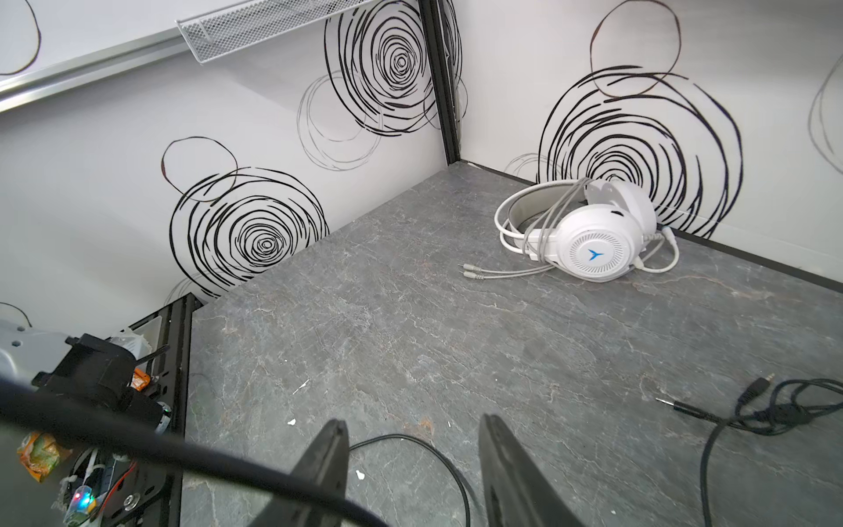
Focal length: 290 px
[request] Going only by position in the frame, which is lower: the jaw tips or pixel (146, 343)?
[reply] The jaw tips are lower in the frame.
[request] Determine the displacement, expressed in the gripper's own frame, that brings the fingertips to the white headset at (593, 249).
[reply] It's 0.231 meters right, 0.065 meters down and 0.271 meters forward in the gripper's frame.
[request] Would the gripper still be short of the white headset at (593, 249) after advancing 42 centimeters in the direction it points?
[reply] No
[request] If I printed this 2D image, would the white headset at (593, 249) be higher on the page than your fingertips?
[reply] Yes.
